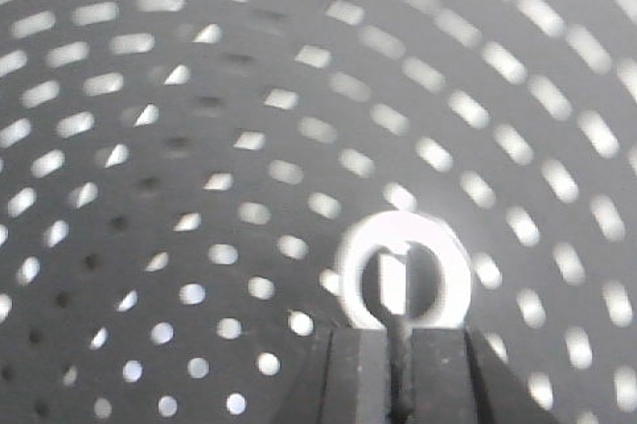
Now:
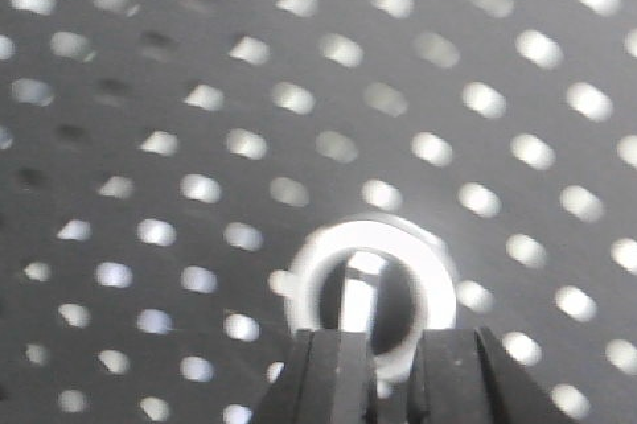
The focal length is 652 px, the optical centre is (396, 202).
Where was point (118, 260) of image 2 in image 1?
[194, 281]
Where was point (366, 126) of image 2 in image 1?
[380, 146]
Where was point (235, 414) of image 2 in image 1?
hidden
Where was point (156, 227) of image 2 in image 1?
[223, 250]
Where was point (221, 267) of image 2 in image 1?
[277, 275]
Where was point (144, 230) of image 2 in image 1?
[214, 253]
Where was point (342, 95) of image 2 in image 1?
[359, 124]
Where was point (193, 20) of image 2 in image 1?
[236, 81]
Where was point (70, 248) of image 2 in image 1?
[154, 276]
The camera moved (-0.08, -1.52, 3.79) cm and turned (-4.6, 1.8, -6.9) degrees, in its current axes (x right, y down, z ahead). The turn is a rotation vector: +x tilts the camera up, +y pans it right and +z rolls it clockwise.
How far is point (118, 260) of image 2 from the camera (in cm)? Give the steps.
In image 1: (194, 281)
Lens distortion: small
Without the rotation = (194, 281) rotated by (4.6, -1.8, 6.9) degrees = (167, 203)
Disparity in y = 203 − 260 = -57 px
Pixels from centre = 203 − 202 = 1 px
Depth = (focal length × move down − pixels from centre × move ahead) / disparity = (652 × (-1.52) − 1 × 3.79) / (-57) = (-991.04 − 3.79) / (-57) = -994.83 / (-57) = 17.5 cm
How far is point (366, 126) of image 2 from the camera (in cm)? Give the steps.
In image 1: (380, 146)
Lens distortion: small
Without the rotation = (380, 146) rotated by (4.6, -1.8, 6.9) degrees = (369, 90)
Disparity in y = 90 − 126 = -36 px
Pixels from centre = 90 − 202 = -112 px
Depth = (focal length × move down − pixels from centre × move ahead) / disparity = (652 × (-1.52) − (-112) × 3.79) / (-36) = (-991.04 − (-424.48)) / (-36) = -566.56 / (-36) = 15.7 cm
